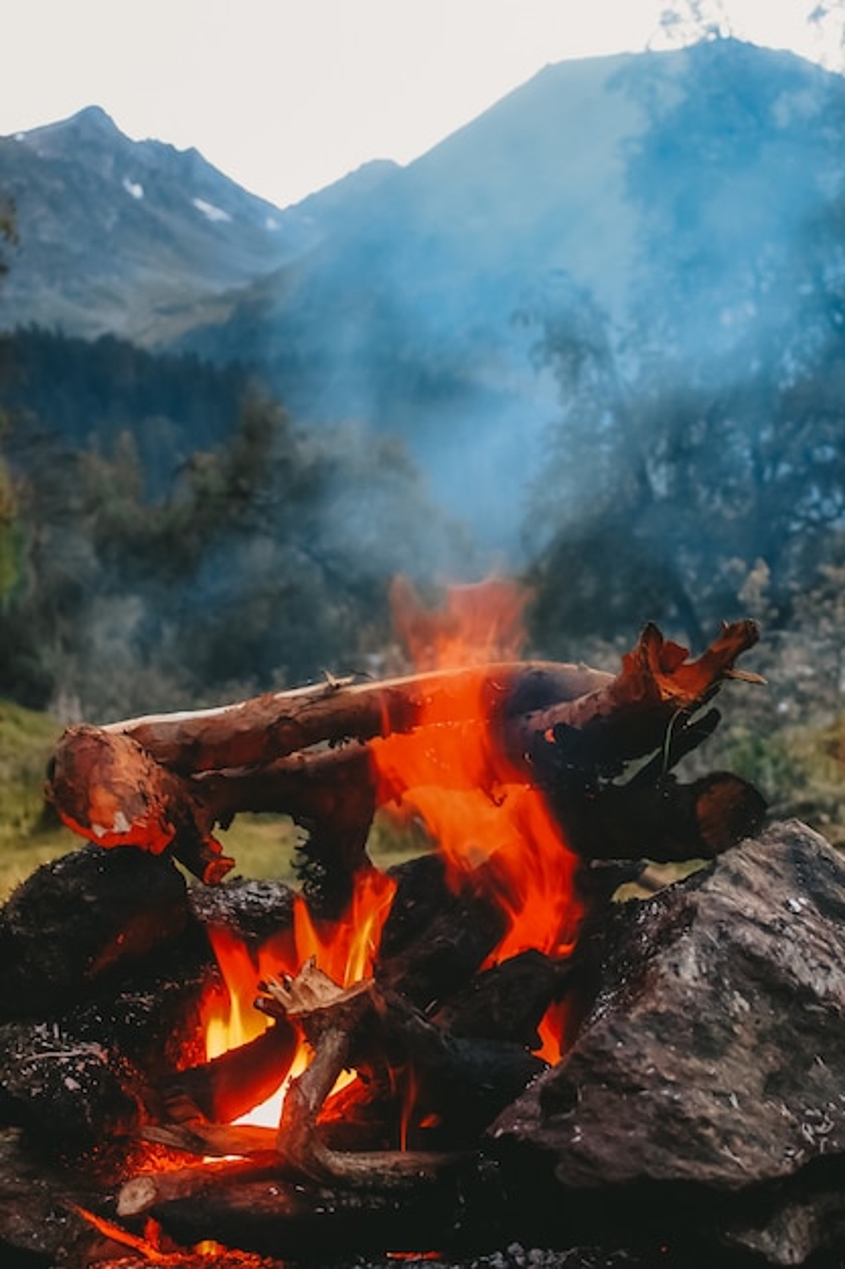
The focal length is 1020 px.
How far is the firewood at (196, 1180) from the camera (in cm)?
251.0
